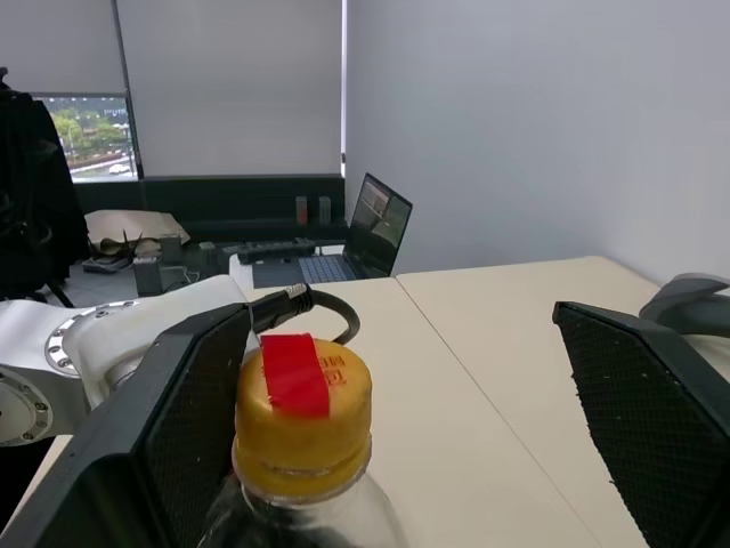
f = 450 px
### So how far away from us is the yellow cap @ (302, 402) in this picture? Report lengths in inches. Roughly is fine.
Roughly 3 inches.

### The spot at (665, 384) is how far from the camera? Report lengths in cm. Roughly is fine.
It's 7 centimetres away.

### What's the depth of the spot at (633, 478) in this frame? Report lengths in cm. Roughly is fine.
Maybe 7 centimetres.

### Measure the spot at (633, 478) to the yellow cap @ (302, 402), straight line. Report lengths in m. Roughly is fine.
About 0.06 metres.

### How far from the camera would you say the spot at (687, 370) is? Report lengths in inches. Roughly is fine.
It's about 3 inches away.

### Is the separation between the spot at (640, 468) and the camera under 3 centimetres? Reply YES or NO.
NO

